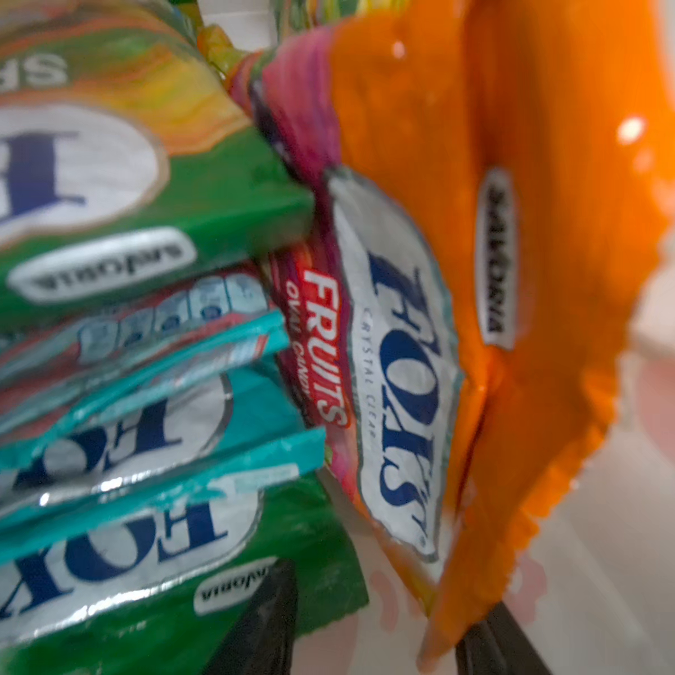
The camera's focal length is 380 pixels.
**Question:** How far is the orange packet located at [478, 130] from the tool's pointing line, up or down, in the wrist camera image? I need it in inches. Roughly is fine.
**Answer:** up 4

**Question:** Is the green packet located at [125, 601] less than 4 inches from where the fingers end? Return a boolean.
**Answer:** true

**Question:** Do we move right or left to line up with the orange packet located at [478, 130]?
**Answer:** right

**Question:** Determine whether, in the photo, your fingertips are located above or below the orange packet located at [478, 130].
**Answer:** below

